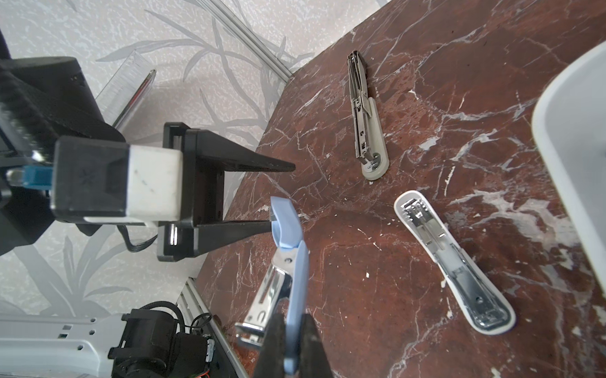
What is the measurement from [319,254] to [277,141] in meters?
0.381

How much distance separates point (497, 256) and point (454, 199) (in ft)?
0.191

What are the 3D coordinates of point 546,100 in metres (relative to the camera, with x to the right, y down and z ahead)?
(0.149, -0.051, 0.152)

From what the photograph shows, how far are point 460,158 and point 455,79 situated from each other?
11.1 centimetres

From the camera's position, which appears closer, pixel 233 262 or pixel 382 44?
pixel 382 44

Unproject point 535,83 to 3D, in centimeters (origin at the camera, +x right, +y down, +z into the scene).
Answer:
(21.1, -9.0, 22.6)

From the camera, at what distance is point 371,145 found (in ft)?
1.045

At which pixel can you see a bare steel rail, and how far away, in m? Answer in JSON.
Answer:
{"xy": [246, 33], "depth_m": 0.754}

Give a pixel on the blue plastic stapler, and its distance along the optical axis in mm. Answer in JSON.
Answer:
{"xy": [293, 280], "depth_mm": 104}

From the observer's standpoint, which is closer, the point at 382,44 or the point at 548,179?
the point at 548,179

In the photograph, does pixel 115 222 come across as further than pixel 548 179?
No

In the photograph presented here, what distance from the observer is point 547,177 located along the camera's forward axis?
18.8cm

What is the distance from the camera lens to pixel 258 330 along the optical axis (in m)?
0.089

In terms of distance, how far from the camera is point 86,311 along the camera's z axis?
53.9 centimetres

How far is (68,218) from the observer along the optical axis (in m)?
0.090

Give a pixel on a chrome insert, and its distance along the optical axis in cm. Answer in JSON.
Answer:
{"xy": [455, 262], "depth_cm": 19.1}

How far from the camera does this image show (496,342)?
0.543 ft

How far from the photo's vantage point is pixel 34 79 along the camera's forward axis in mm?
133

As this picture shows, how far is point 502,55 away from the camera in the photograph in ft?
0.862

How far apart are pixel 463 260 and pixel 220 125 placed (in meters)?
0.716
